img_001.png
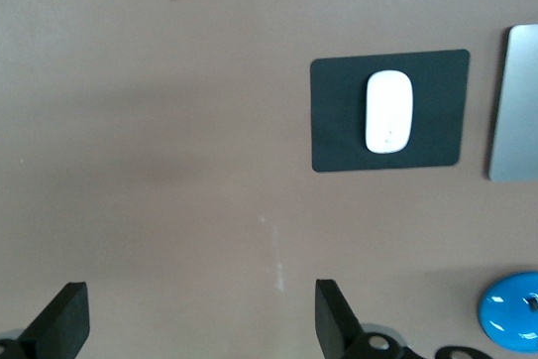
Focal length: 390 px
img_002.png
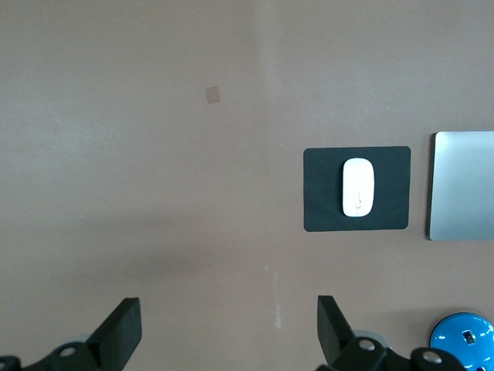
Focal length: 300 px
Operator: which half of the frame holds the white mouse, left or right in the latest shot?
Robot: Right
